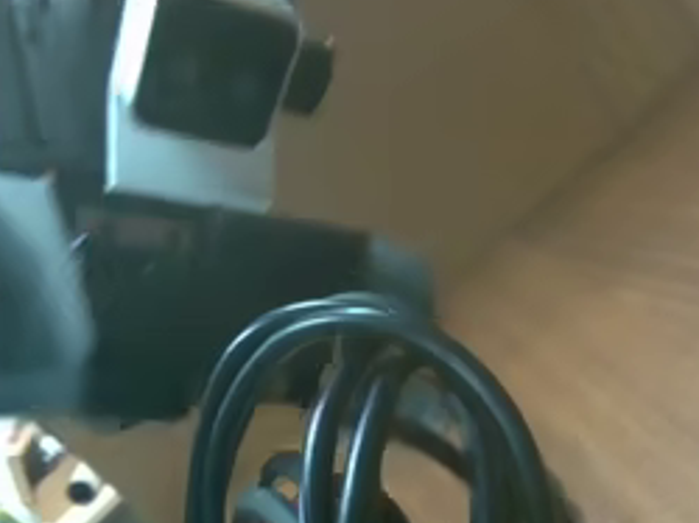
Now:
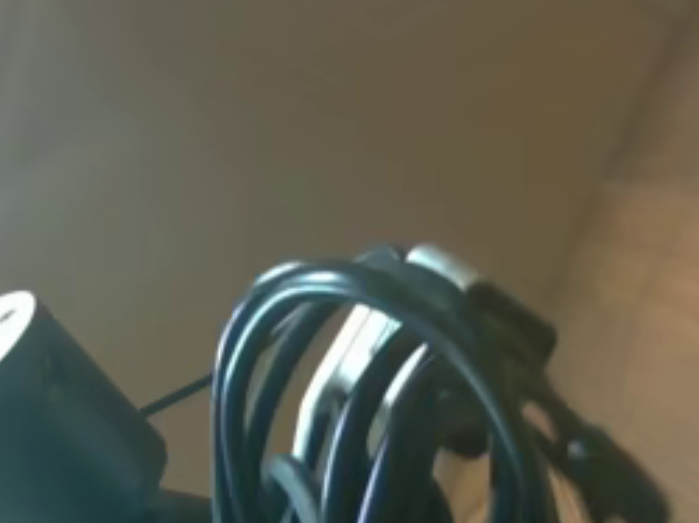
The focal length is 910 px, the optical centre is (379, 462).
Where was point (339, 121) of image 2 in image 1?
hidden
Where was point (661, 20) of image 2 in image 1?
[609, 117]
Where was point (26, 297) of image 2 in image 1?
moved
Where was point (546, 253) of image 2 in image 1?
[430, 278]
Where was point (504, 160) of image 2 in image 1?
[426, 177]
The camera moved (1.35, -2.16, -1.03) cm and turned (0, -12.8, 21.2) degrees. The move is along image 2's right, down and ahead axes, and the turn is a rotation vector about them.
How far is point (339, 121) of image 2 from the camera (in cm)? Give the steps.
Same point in image 1: hidden, so can't triangulate
Depth ≈ 91.3 cm
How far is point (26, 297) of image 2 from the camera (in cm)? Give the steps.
Same point in image 1: it moved, so can't triangulate
Depth ≈ 24.4 cm
